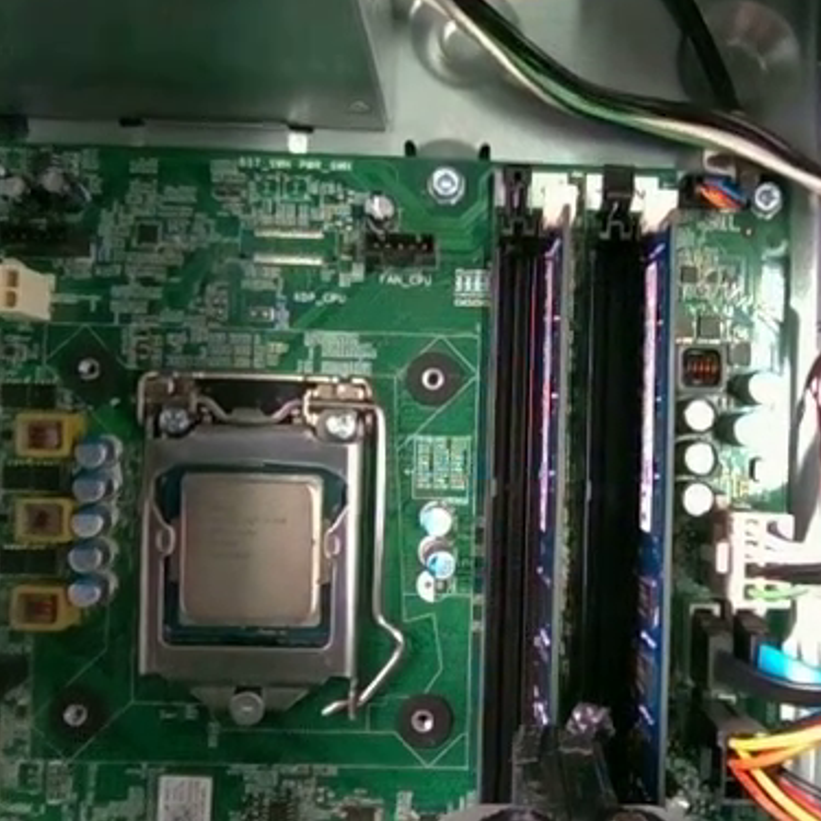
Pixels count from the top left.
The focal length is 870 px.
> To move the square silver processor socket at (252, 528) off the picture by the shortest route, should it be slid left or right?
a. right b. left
b
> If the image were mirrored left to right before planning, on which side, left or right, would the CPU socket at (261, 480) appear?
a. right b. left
a
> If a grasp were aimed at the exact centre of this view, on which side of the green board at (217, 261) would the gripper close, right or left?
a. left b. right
b
